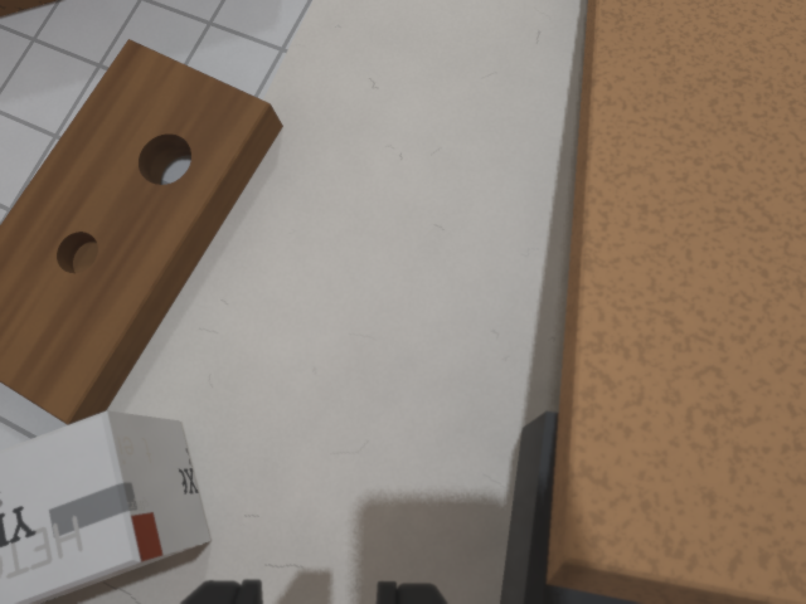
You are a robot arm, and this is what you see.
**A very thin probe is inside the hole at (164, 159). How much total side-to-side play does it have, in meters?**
0.013 m

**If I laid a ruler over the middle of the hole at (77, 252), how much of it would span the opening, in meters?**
0.010 m

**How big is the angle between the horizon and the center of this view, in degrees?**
75 deg

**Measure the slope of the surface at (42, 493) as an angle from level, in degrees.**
0 deg

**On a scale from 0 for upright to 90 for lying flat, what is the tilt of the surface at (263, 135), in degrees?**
0 deg

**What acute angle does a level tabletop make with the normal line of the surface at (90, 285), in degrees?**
90 deg

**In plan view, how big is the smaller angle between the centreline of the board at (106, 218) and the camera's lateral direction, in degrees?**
61 deg

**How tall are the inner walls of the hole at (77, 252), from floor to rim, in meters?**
0.006 m

